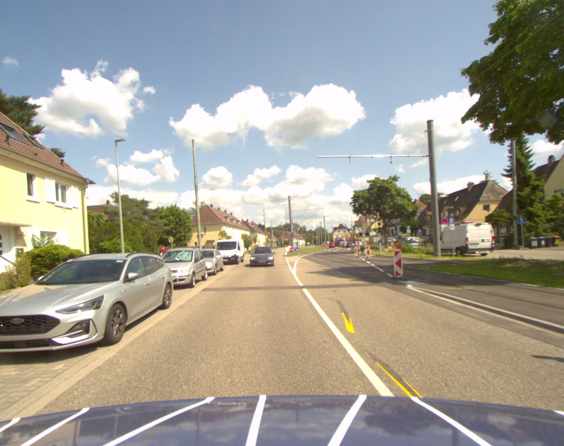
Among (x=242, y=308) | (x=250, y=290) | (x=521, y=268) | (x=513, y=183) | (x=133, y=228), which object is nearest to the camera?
(x=242, y=308)

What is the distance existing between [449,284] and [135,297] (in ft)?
36.0

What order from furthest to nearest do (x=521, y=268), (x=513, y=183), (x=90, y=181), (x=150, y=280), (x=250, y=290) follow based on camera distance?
1. (x=513, y=183)
2. (x=90, y=181)
3. (x=521, y=268)
4. (x=250, y=290)
5. (x=150, y=280)

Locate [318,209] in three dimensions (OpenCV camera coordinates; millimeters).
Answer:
(5936, -2130, 51666)

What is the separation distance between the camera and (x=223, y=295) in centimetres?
993

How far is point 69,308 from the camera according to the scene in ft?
13.0

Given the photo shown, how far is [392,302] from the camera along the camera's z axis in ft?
27.5

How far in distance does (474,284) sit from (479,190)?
46.5 m

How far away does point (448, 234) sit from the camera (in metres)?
24.9

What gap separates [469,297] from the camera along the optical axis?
28.7 ft

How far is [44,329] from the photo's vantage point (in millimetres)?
3595

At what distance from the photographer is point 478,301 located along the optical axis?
26.9ft

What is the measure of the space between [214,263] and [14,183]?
10.1m

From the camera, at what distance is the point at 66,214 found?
1671 centimetres

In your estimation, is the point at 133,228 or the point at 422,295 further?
the point at 133,228

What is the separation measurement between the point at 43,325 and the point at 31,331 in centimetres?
23

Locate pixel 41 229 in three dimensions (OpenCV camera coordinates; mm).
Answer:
(-12596, 363, 14558)

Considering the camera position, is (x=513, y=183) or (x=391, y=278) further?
(x=513, y=183)

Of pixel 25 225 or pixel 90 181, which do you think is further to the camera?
pixel 90 181

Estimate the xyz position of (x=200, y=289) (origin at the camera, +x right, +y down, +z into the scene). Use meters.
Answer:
(-3.29, 2.63, 11.32)

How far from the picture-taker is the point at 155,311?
639 centimetres

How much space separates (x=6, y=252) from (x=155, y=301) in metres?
11.5

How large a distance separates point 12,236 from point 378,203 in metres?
37.8
